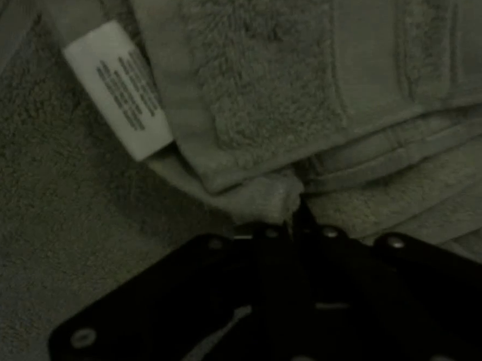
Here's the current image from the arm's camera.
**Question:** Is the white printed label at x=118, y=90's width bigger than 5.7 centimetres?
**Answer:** no

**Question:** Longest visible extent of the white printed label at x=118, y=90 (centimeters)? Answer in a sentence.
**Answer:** My estimate is 5.0 centimetres.

